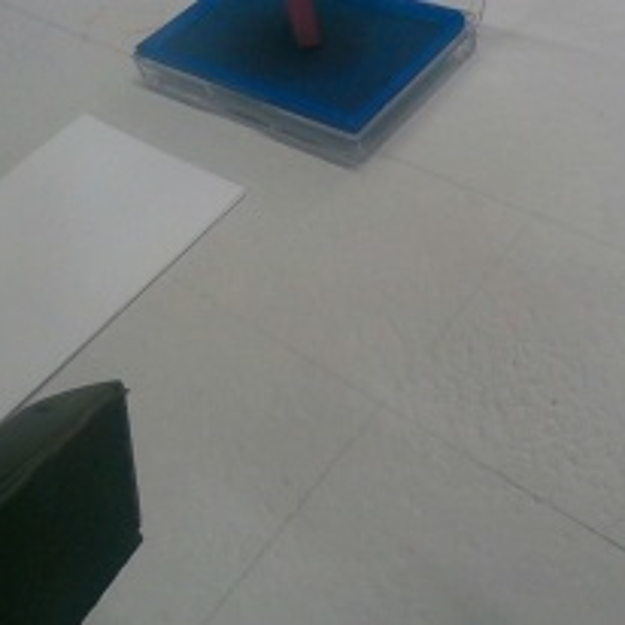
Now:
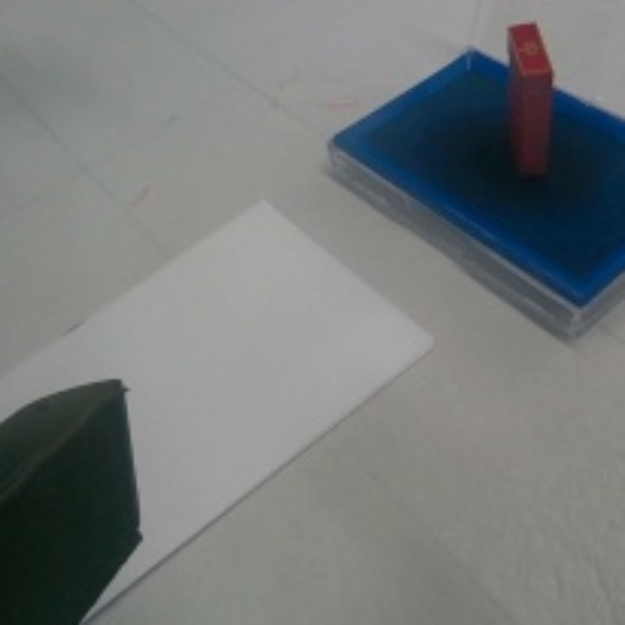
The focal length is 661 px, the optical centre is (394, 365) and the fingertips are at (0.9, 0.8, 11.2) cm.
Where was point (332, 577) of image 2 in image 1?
[176, 375]
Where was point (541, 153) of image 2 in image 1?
[313, 27]
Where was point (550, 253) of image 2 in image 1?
[329, 100]
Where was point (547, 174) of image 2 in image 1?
[322, 43]
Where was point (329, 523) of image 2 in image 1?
[169, 338]
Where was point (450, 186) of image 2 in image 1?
[241, 67]
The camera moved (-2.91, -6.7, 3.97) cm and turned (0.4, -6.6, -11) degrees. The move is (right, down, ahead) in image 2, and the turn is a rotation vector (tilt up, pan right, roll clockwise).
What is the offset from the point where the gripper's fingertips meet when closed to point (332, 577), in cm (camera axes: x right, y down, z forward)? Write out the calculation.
In image 1: (176, 375)
Lens distortion: small
Without the rotation = (176, 375) rotated by (-0.4, 6.6, 11) degrees = (259, 346)
Shift in y = 346 − 577 = -231 px
Pixels from centre = 346 − 365 = -19 px
Depth = (focal length × move down − pixels from centre × move ahead) / shift = (661 × (-6.7) − (-19) × 3.97) / (-231) = (-4428.7 − (-75.43)) / (-231) = -4353.27 / (-231) = 18.8 cm
Right of the camera = (x − centre x) × depth / focal length = (332 − 394) × 18.8 / 661 = -1.8 cm
Down from the camera = (y − centre y) × depth / focal length = (577 − 365) × 18.8 / 661 = 6.0 cm
Offset = (right, down, depth) − fingertips = (-1.8, 6.0, 18.8) − (0.9, 0.8, 11.2) = (-2.7, 5.2, 7.6) cm
Between the fingers? no
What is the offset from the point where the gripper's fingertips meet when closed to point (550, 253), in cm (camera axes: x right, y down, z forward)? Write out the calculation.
In image 1: (329, 100)
Lens distortion: small
Without the rotation = (329, 100) rotated by (-0.4, 6.6, 11) degrees = (456, 105)
Shift in y = 105 − 253 = -148 px
Pixels from centre = 105 − 365 = -260 px
Depth = (focal length × move down − pixels from centre × move ahead) / shift = (661 × (-6.7) − (-260) × 3.97) / (-148) = (-4428.7 − (-1032.2)) / (-148) = -3396.5 / (-148) = 22.9 cm
Right of the camera = (x − centre x) × depth / focal length = (550 − 394) × 22.9 / 661 = 5.4 cm
Down from the camera = (y − centre y) × depth / focal length = (253 − 365) × 22.9 / 661 = -3.9 cm
Offset = (right, down, depth) − fingertips = (5.4, -3.9, 22.9) − (0.9, 0.8, 11.2) = (4.5, -4.7, 11.7) cm
Between the fingers? no
